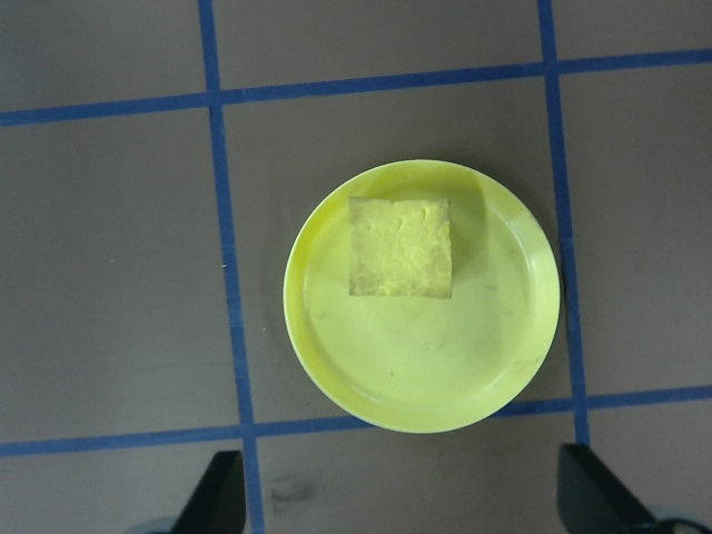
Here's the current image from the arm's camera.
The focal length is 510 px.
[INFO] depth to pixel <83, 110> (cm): 36.1
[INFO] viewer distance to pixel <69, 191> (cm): 36.3
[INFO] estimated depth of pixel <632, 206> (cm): 35.9
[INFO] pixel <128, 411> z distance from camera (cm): 36.8
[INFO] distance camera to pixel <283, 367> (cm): 36.6
